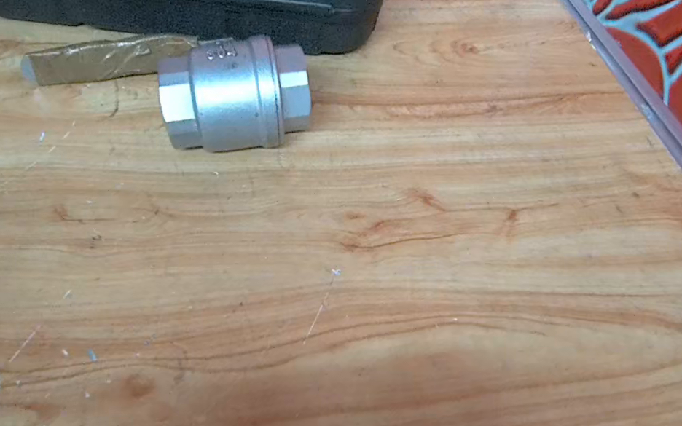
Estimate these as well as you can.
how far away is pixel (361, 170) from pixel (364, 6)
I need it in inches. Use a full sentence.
distance from pixel (364, 6) to pixel (361, 170) is roughly 3.4 inches
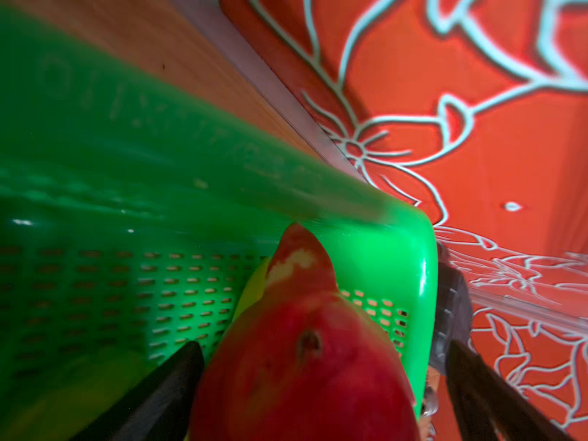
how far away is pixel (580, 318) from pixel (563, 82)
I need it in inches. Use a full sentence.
distance from pixel (563, 82) to pixel (580, 318) is roughly 28.6 inches
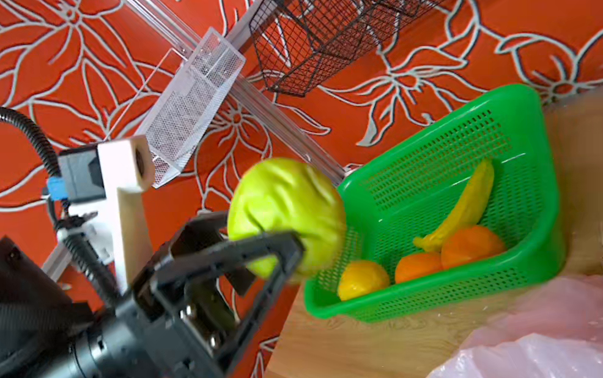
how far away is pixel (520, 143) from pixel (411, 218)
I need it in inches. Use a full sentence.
distance from pixel (411, 218) to pixel (520, 143) is roughly 7.8 inches
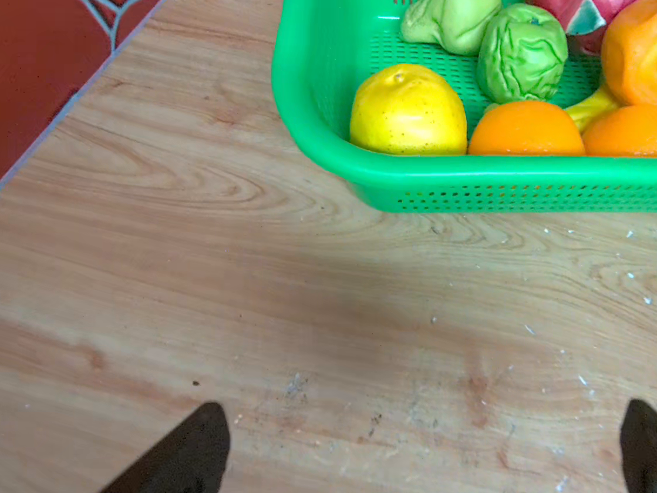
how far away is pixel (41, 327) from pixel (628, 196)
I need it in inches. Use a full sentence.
distance from pixel (628, 196) to pixel (41, 327) is roughly 13.8 inches
